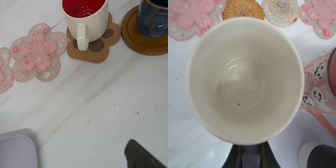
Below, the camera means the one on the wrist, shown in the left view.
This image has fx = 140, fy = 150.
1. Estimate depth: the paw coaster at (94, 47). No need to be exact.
30cm
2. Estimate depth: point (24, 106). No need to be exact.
29cm
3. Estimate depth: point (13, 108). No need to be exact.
30cm
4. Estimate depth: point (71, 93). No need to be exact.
29cm
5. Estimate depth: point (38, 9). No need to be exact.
36cm
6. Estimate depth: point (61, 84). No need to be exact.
30cm
